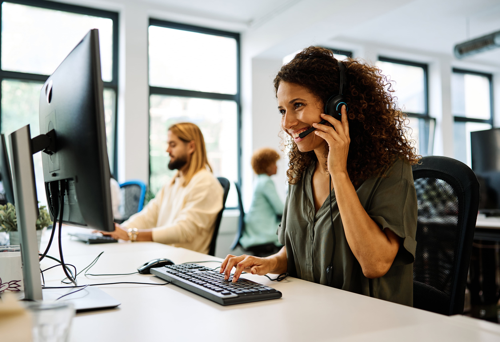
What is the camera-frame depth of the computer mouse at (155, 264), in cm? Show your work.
Opposite edges: (138, 271), (169, 259)
Physical size across the line of sight ~ 9.6 cm
Size in the image = sqrt((169 - 138)**2 + (271 - 259)**2) = 33 px
Focal length ~ 400 px
Distance from the camera = focal length * physical size / size in the image = 400 * 9.6 / 33 = 116.4 cm
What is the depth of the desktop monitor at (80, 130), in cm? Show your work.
Opposite edges: (90, 29), (108, 232)
Physical size across the line of sight ~ 39.9 cm
Size in the image = sqrt((108 - 90)**2 + (232 - 29)**2) = 204 px
Distance from the camera = focal length * physical size / size in the image = 400 * 39.9 / 204 = 78.2 cm
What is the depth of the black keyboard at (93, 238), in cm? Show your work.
Opposite edges: (68, 233), (117, 241)
Physical size across the line of sight ~ 23.0 cm
Size in the image = sqrt((117 - 68)**2 + (241 - 233)**2) = 50 px
Distance from the camera = focal length * physical size / size in the image = 400 * 23.0 / 50 = 184.0 cm
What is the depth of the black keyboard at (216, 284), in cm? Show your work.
Opposite edges: (150, 268), (281, 295)
Physical size across the line of sight ~ 29.4 cm
Size in the image = sqrt((281 - 150)**2 + (295 - 268)**2) = 134 px
Distance from the camera = focal length * physical size / size in the image = 400 * 29.4 / 134 = 87.8 cm
